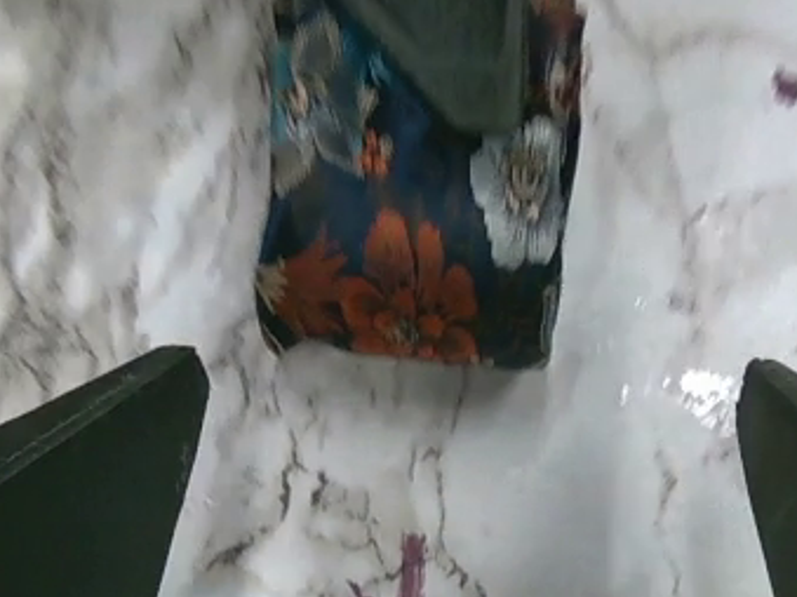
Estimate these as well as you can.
Query: How far is the dark blue floral fabric necktie laterally from where the fingertips are, in millimetres? Answer in a sentence.
Result: The left/right gap between the gripper fingers and the dark blue floral fabric necktie measures 8 mm to the left.
Query: Please estimate how far the dark blue floral fabric necktie lies ahead of the gripper tips along its pointing axis. In millimetres, please. Answer in a sentence.
Result: The gripper's remaining advance to be level with the dark blue floral fabric necktie is 23 mm.
